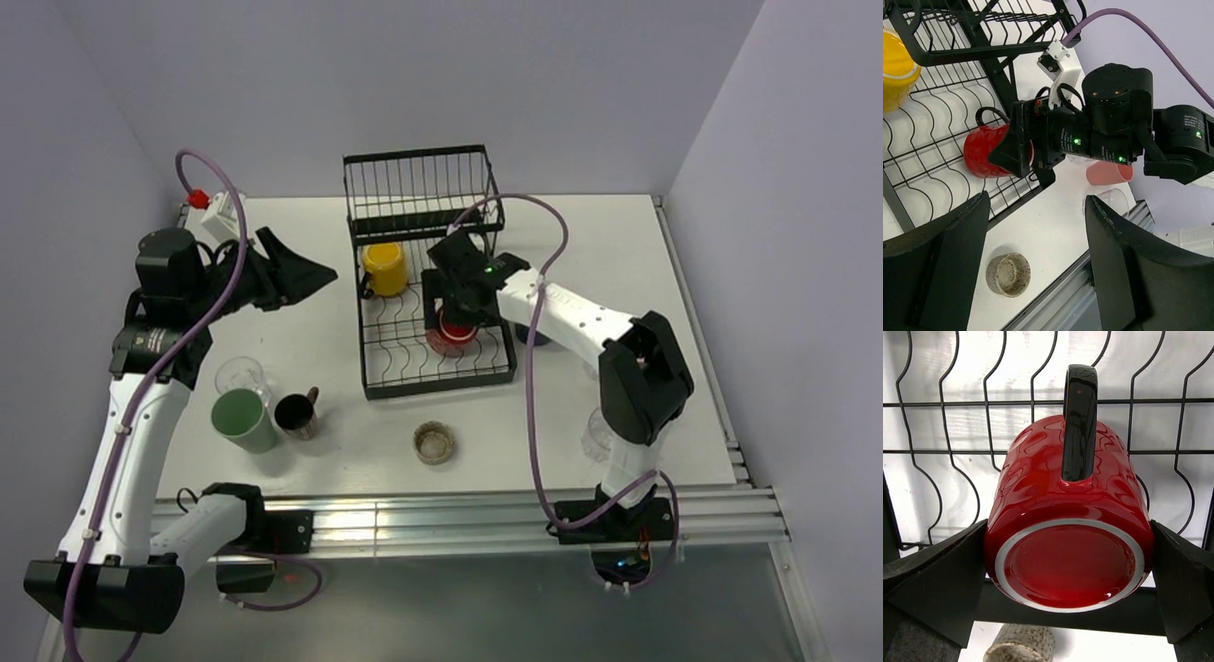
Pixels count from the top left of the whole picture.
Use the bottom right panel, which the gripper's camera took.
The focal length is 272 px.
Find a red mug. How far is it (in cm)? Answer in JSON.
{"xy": [1067, 517], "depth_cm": 10.3}
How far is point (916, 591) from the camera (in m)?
0.081
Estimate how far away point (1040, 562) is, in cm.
11.8
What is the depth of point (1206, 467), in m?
0.222
